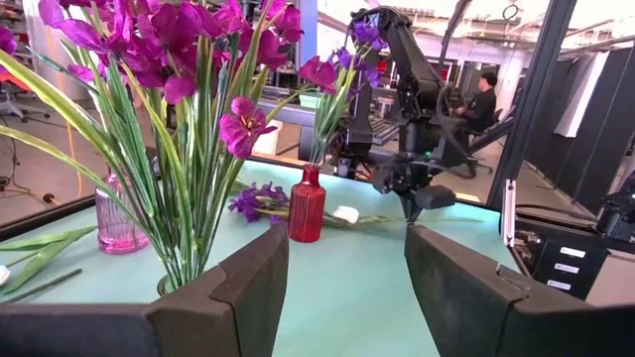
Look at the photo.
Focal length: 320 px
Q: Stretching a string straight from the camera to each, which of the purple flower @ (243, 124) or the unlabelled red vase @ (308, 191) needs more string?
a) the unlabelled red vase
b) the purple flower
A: a)
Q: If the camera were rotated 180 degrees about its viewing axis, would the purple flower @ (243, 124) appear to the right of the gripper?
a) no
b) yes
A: b)
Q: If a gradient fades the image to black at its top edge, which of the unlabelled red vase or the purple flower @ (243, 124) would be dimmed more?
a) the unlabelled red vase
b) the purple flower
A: b)
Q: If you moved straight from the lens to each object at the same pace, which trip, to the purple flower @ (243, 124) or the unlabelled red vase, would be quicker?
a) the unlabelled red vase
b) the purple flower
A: b)
